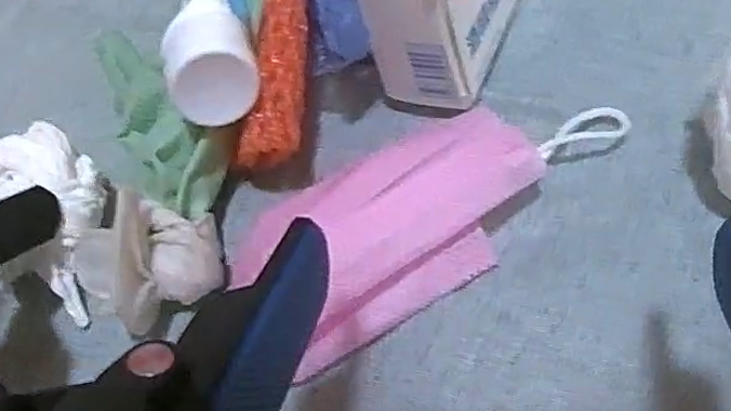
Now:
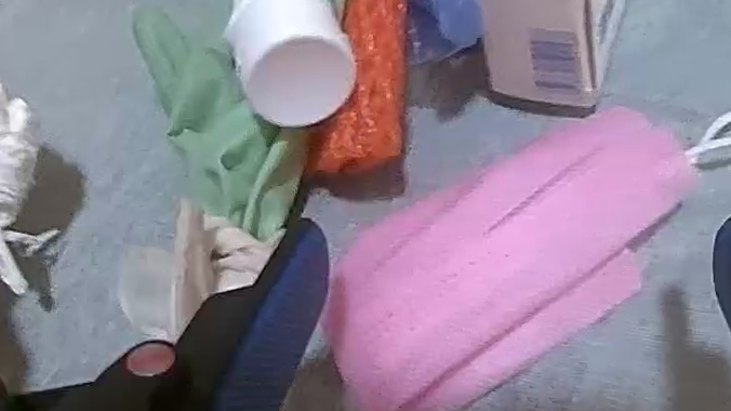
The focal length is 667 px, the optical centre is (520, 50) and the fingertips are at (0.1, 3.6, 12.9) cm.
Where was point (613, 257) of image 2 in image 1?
[466, 234]
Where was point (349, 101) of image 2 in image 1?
[255, 105]
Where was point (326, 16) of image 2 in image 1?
[236, 36]
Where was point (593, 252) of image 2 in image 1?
[443, 228]
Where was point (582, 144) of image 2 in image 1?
[439, 139]
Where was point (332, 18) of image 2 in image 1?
[243, 37]
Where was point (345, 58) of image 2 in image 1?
[250, 70]
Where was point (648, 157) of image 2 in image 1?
[499, 149]
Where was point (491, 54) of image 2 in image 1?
[381, 65]
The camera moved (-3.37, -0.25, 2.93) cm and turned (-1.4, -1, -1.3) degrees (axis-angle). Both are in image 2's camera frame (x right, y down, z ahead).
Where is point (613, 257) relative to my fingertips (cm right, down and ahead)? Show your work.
Match in image 1: (466, 234)
Lens distortion: small
Corrected for the turn = (466, 234) rotated by (1.4, 1, 1.3) degrees = (474, 215)
Shift in x = 474 − 613 = -139 px
Pixels from centre = 474 − 520 = -46 px
Depth = (focal length × move right − pixels from centre × move ahead) / shift = (667 × (-3.37) − (-46) × 2.93) / (-139) = (-2247.79 − (-134.78)) / (-139) = -2113.01 / (-139) = 15.2 cm
Right of the camera ≈ 2.2 cm
Down from the camera ≈ 5.0 cm
Offset = (right, down, depth) − fingertips = (2.2, 5.0, 15.2) − (0.1, 3.6, 12.9) = (2.1, 1.4, 2.3) cm
Is that point where the fingertips would close? no
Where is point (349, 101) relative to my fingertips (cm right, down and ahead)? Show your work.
Match in image 1: (255, 105)
Lens distortion: too large to triangulate
Depth ≈ 15.9 cm
Right of the camera = (x − centre x) × depth / focal length = (349 − 520) × 15.9 / 667 = -4.1 cm
Down from the camera = (y − centre y) × depth / focal length = (101 − 50) × 15.9 / 667 = 1.2 cm
Offset = (right, down, depth) − fingertips = (-4.1, 1.2, 15.9) − (0.1, 3.6, 12.9) = (-4.2, -2.4, 3.0) cm
Is that point where the fingertips would close? no
